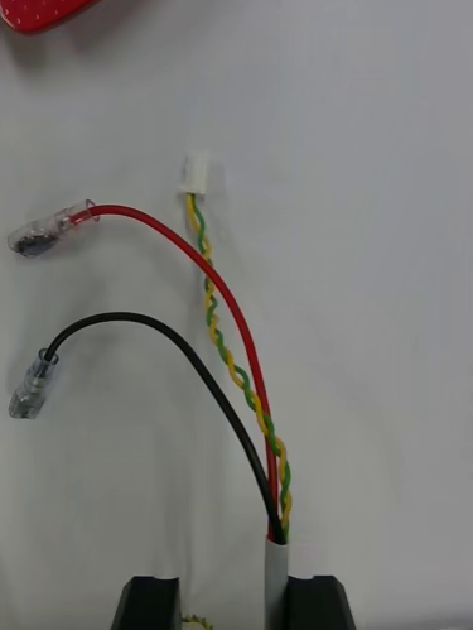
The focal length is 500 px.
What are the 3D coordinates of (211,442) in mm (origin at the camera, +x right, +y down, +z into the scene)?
(-7, 37, 141)

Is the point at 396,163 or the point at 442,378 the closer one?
the point at 396,163

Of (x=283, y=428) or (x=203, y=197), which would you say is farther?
(x=283, y=428)

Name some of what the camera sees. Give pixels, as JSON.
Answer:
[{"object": "twisted red-and-yellow cable", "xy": [240, 378]}]

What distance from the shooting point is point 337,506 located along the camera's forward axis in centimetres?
15.3

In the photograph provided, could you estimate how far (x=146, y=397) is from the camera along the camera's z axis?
0.440ft

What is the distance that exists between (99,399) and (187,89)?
0.079m

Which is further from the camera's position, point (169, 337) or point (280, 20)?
point (169, 337)

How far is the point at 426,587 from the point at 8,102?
0.193 m

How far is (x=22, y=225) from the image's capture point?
116 millimetres

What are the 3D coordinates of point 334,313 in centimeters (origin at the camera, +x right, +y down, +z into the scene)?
(2.6, 0.0, 13.0)

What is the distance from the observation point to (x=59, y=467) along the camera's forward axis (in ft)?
0.459

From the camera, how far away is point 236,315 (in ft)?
0.408

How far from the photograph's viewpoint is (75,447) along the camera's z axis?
0.138 m

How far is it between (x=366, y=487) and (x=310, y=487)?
0.018 meters

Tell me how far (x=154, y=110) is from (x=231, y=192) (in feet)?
0.078

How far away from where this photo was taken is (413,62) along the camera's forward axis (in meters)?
0.111

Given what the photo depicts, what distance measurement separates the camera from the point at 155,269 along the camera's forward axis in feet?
0.400
